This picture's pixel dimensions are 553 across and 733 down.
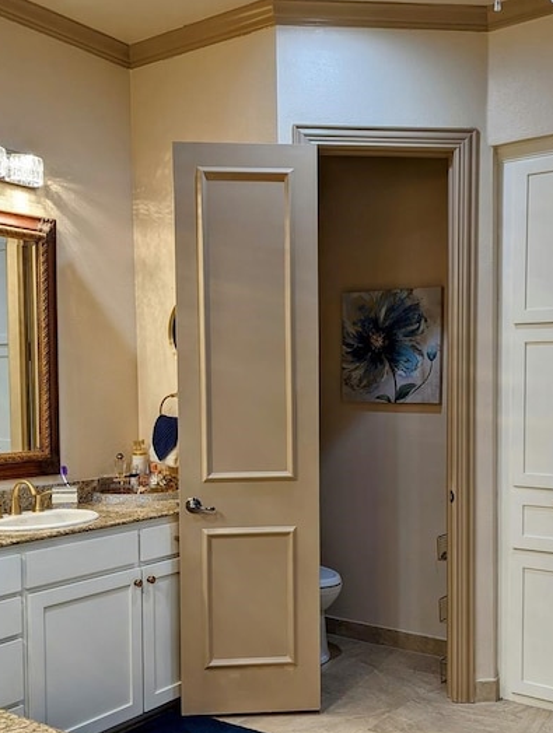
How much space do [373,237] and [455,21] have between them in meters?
1.14

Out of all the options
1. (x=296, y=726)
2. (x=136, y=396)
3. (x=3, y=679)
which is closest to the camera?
(x=3, y=679)

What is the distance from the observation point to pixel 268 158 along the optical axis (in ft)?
10.7

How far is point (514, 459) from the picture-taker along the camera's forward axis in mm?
3331

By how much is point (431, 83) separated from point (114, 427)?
202 centimetres

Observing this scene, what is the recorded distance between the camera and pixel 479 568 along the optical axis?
11.0 feet

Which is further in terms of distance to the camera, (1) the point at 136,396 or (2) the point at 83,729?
(1) the point at 136,396

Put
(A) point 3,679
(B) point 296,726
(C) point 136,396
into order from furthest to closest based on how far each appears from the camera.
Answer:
(C) point 136,396 → (B) point 296,726 → (A) point 3,679

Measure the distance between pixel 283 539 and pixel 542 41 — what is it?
2.23 meters

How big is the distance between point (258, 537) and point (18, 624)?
0.97 metres

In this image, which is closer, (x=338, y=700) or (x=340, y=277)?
(x=338, y=700)

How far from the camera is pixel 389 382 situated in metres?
4.10

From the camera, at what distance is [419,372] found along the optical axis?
158 inches

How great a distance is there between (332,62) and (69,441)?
192cm

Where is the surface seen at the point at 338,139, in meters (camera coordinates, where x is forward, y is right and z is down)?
(3.36, 0.25, -0.92)

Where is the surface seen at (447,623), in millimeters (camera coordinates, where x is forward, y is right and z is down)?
(3533, 767, 1154)

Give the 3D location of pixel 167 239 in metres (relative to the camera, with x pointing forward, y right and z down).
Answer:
(3.77, -0.49, -0.57)

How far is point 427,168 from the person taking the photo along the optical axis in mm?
4019

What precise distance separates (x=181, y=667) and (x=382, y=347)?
1846 millimetres

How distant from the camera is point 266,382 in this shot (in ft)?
10.7

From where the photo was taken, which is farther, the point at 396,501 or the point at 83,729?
the point at 396,501

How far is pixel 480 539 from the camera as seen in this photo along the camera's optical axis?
3342 mm

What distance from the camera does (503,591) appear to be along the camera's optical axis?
11.0ft
